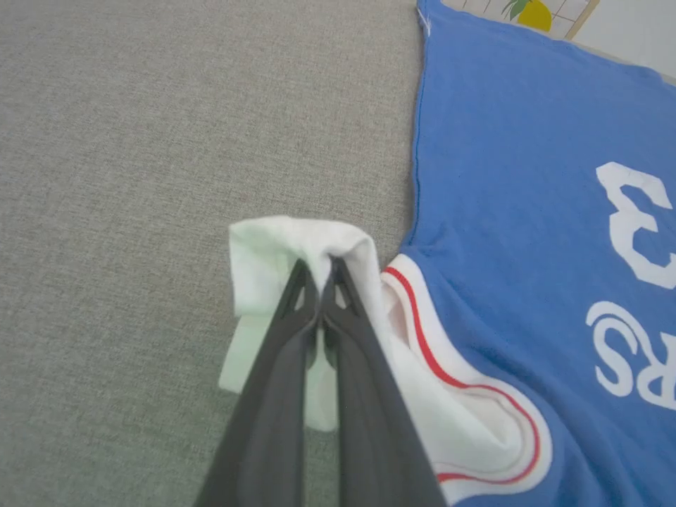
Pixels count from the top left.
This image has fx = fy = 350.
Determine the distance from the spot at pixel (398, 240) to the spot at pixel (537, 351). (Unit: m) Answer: I get 0.075 m.
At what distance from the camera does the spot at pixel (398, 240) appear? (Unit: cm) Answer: It's 16.7 cm away.
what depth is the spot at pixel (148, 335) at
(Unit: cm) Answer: It's 12.9 cm away.
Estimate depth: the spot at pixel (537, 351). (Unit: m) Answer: Roughly 0.154 m from the viewpoint.
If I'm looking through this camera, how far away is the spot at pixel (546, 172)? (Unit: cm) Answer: 21.3 cm, roughly.
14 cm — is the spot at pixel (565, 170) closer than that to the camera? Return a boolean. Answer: False
